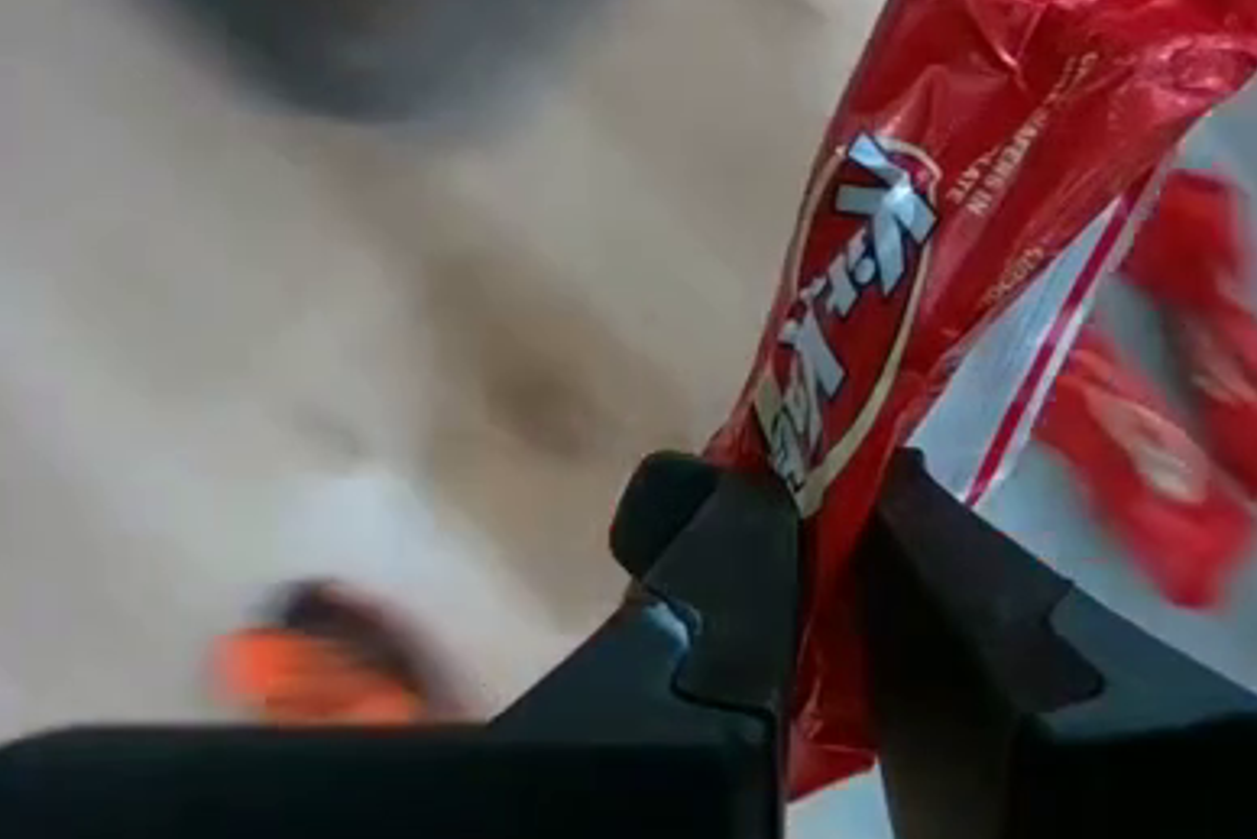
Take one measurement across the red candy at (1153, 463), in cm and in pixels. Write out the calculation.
Physical span ≈ 2.8 cm
Edges: (1095, 509), (1190, 436)
Span in pixels = √((1190 − 1095)² + (509 − 436)²) = 120 px
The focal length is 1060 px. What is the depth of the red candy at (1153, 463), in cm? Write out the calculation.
Distance = focal length × physical span / span in pixels = 1060 × 2.8 / 120 = 24.7 cm
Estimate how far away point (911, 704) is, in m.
0.080
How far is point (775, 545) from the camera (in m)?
0.082
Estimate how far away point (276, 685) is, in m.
0.221
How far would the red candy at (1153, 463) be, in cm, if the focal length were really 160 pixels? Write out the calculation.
Distance = focal length × physical span / span in pixels = 160 × 2.8 / 120 = 3.7 cm
